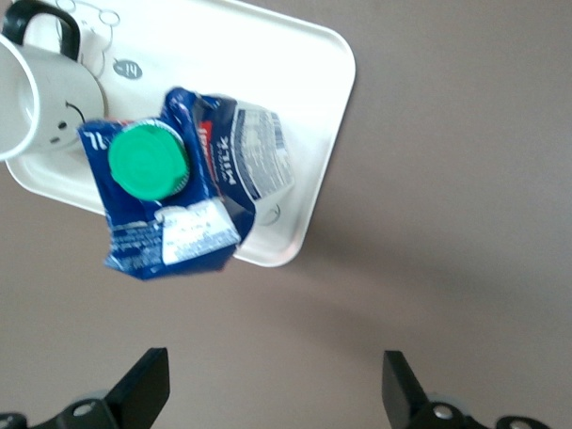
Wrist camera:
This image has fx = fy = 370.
(1) Where's the milk relative to you, gripper frame, all three ways?
(A) right: 1.7in; down: 3.0in; forward: 0.1in
(B) right: 1.7in; up: 3.0in; forward: 0.1in
(C) left: 1.7in; down: 3.0in; forward: 0.1in
(D) left: 1.7in; up: 3.0in; forward: 0.1in
Solution: (D)
